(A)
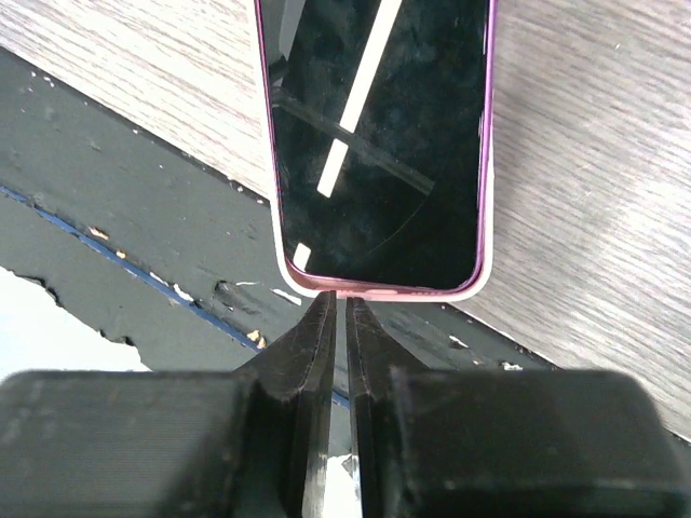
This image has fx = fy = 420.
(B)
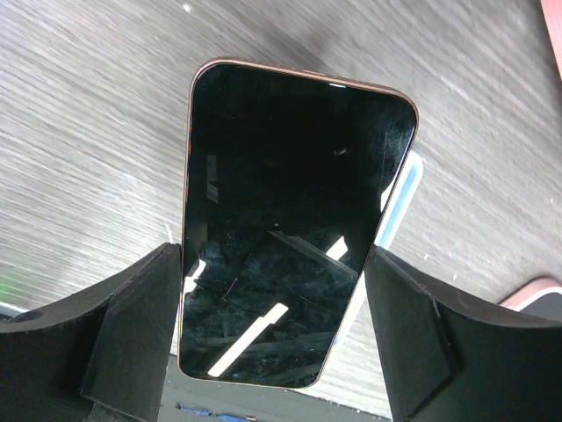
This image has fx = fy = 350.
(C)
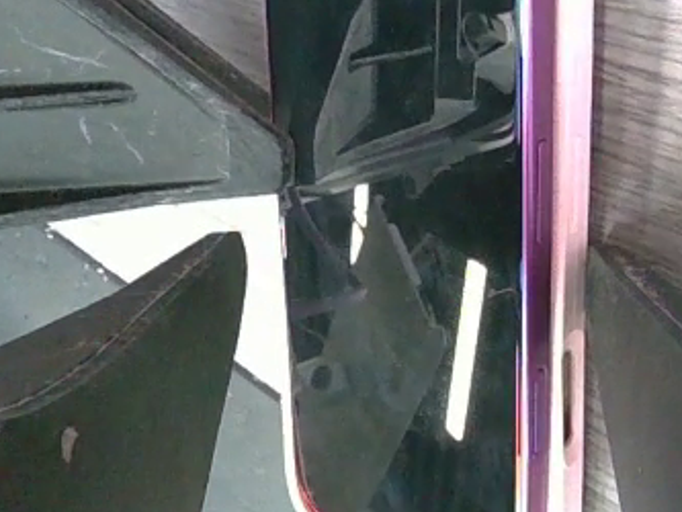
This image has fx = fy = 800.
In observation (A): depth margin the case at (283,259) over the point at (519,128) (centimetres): 2.1
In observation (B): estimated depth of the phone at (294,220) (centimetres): 13.0
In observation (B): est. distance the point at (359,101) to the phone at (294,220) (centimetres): 4.8
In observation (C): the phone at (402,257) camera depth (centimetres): 15.2
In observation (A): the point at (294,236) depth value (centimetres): 14.9
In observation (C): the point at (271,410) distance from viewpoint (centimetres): 22.3
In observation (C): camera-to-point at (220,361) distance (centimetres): 14.0
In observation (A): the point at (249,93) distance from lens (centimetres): 15.5
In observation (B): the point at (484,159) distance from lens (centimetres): 19.8
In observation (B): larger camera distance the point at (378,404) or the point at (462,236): point at (378,404)
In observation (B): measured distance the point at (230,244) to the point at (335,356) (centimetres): 19.8
